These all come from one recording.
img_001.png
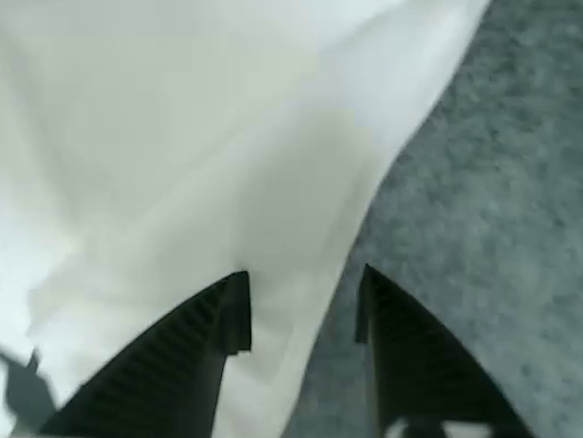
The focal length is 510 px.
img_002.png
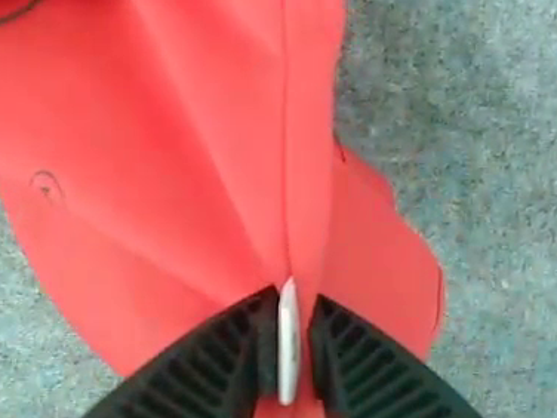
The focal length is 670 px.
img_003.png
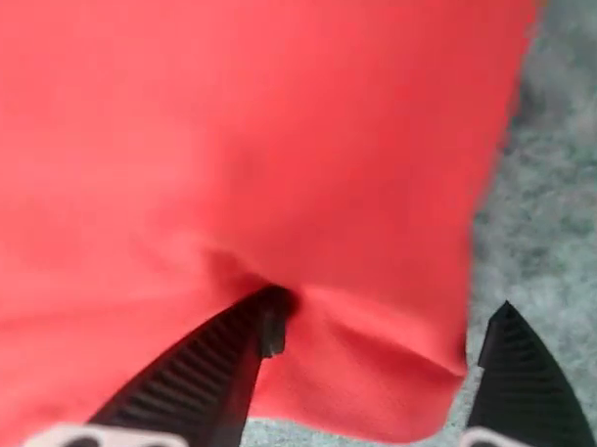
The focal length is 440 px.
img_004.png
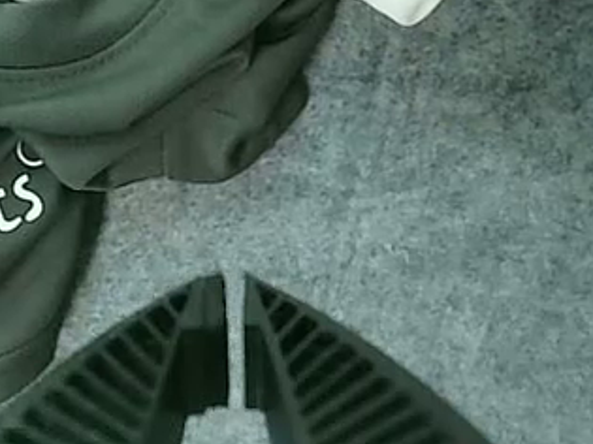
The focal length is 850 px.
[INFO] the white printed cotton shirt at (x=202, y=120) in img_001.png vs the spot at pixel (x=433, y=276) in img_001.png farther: spot at pixel (x=433, y=276) in img_001.png
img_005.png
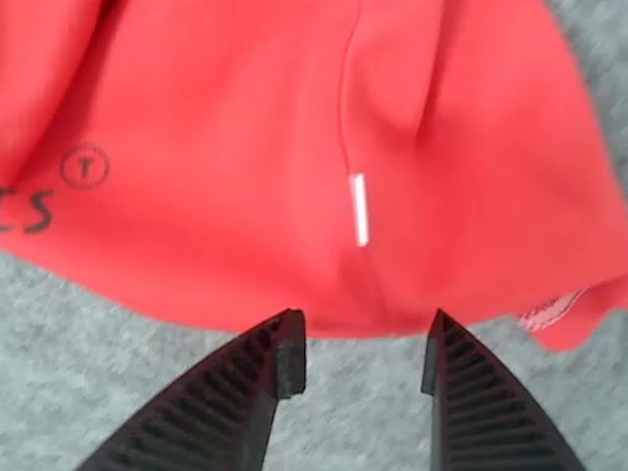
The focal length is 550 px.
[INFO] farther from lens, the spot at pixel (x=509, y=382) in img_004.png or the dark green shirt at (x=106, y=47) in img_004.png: spot at pixel (x=509, y=382) in img_004.png
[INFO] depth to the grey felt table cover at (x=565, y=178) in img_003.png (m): 0.10
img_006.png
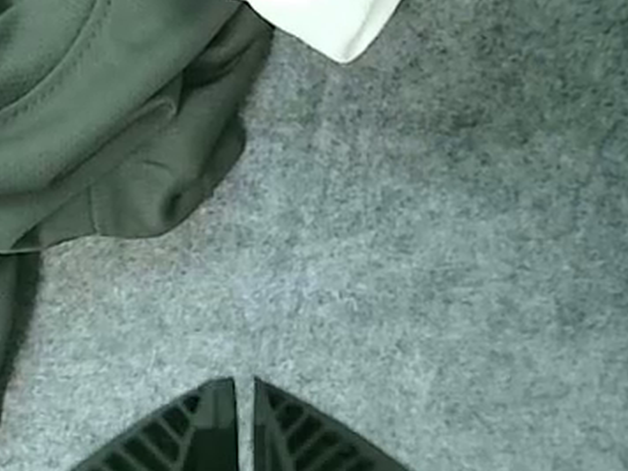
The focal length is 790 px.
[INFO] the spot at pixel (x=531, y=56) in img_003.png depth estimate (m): 0.09
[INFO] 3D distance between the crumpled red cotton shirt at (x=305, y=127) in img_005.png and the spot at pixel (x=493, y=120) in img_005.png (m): 0.05
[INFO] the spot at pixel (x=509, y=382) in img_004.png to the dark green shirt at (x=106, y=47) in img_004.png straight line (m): 0.15
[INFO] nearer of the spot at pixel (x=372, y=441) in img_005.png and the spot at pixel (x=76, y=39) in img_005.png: spot at pixel (x=76, y=39) in img_005.png
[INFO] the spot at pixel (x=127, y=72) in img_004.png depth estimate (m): 0.23
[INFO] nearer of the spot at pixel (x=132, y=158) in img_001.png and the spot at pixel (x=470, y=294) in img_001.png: spot at pixel (x=132, y=158) in img_001.png
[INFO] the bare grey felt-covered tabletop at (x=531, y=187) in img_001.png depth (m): 0.14
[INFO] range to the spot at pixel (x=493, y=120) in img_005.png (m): 0.15
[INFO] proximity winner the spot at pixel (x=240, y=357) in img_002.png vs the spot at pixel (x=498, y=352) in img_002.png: spot at pixel (x=240, y=357) in img_002.png
